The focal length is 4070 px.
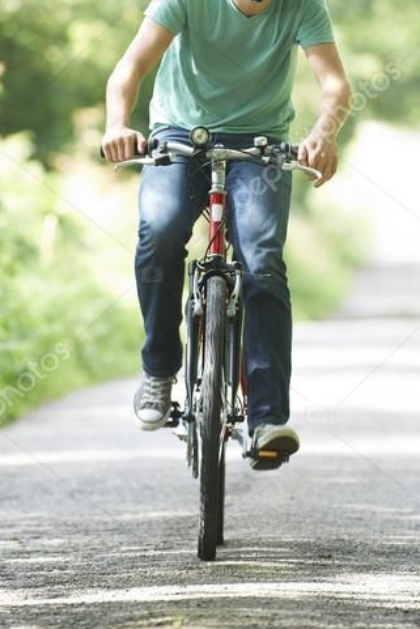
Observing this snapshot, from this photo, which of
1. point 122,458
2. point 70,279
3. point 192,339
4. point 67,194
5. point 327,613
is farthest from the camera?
point 67,194

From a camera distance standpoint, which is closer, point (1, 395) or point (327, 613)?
point (327, 613)

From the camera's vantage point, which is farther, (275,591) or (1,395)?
(1,395)

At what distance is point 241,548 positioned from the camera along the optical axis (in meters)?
14.0

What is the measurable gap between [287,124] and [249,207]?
28.3 inches

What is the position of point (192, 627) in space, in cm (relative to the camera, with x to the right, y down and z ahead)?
(-5, 85, 1112)

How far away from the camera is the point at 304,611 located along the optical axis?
457 inches

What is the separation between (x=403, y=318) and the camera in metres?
59.0

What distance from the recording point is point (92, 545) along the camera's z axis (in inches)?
559

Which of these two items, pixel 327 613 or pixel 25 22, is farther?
pixel 25 22

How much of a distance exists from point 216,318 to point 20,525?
1.89m

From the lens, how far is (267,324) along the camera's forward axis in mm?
13934

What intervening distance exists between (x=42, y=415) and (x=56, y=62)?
1131 inches

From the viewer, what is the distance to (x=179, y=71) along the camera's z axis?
1444 centimetres

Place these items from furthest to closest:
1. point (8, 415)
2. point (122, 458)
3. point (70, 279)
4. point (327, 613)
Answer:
point (70, 279)
point (8, 415)
point (122, 458)
point (327, 613)

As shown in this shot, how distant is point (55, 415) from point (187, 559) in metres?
11.3

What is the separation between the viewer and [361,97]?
67.4 m

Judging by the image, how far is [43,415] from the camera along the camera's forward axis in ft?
81.3

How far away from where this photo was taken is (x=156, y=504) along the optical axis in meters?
16.5

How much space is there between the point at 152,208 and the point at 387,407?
1233cm

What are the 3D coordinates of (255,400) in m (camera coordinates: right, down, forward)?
(0.16, 0.29, 13.90)

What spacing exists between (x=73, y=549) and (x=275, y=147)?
1554 millimetres

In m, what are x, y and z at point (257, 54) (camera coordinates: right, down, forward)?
(0.16, -0.91, 14.25)
